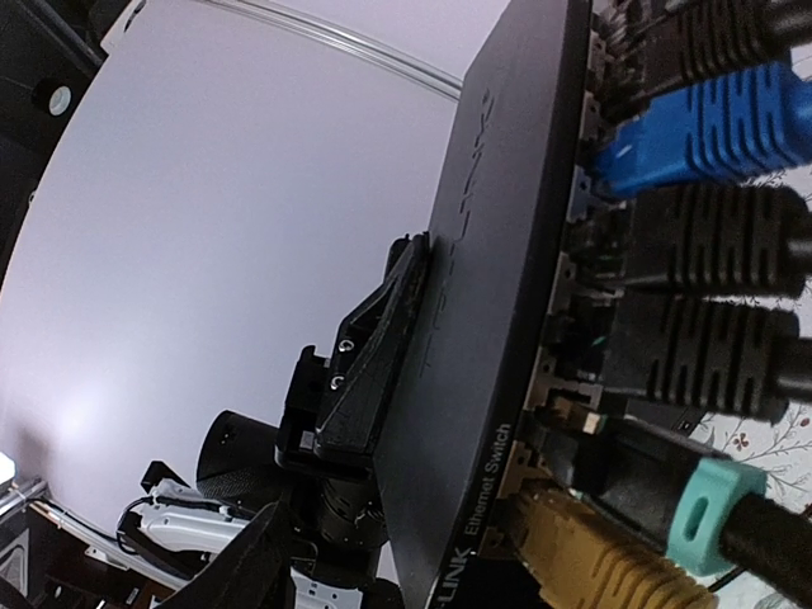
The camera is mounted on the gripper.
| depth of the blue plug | 35 millimeters |
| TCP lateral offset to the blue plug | Right by 34 millimeters |
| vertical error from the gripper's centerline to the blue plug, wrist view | Up by 89 millimeters |
